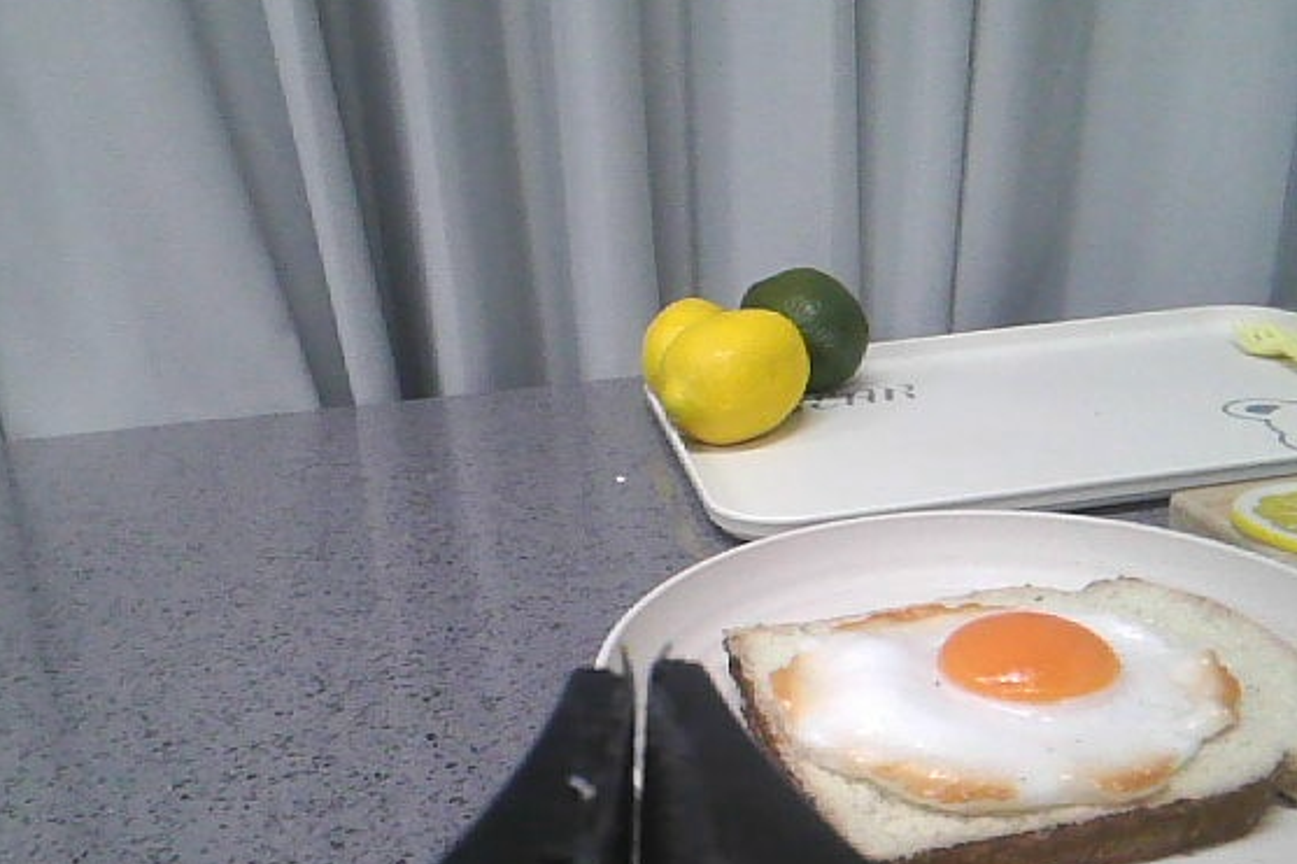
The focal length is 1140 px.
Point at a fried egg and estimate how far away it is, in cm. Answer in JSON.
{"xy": [1014, 685], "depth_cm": 27.1}
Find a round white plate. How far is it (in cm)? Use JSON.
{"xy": [699, 606], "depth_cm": 34.5}
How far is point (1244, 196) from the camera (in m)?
0.753
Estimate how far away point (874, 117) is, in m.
0.710
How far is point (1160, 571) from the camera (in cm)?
34.0
